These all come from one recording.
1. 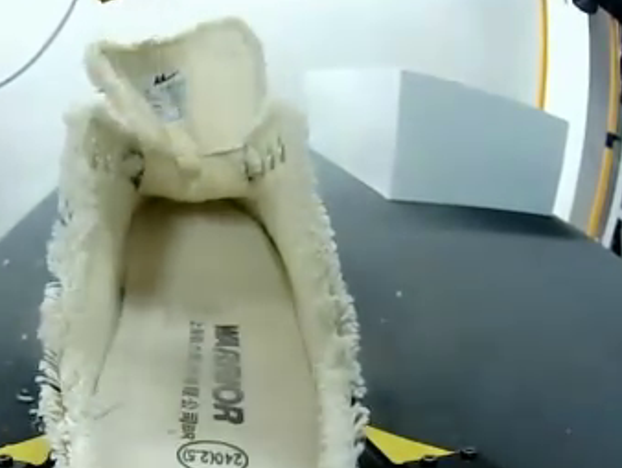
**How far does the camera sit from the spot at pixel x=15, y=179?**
Looks like 1.32 metres.

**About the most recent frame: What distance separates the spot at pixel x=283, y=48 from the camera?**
The spot at pixel x=283, y=48 sits about 1.49 metres away.

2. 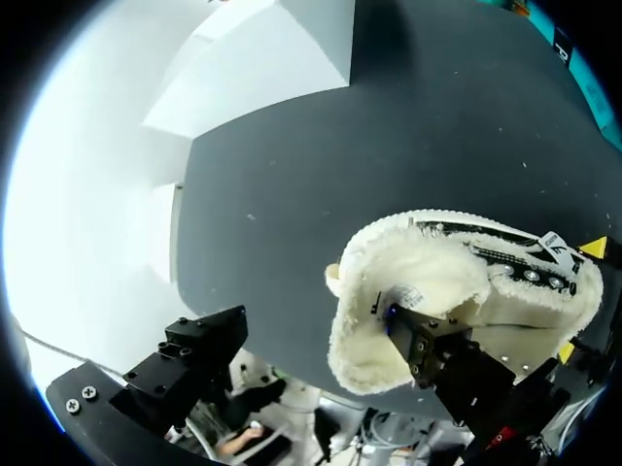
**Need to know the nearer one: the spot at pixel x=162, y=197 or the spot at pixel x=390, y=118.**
The spot at pixel x=390, y=118 is closest.

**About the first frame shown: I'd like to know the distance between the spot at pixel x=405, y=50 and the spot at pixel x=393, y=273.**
Roughly 1.66 metres.

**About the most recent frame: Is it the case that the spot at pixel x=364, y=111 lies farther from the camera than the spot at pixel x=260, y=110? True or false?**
False

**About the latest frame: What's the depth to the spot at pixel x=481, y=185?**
I'd say 0.13 metres.

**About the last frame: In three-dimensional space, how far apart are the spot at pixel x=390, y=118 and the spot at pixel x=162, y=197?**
Looks like 1.06 metres.

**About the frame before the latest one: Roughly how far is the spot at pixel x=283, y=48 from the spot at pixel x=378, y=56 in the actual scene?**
Estimated: 0.41 metres.

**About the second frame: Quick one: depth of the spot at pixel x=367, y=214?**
The spot at pixel x=367, y=214 sits about 0.19 metres away.

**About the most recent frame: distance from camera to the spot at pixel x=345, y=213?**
0.20 metres.

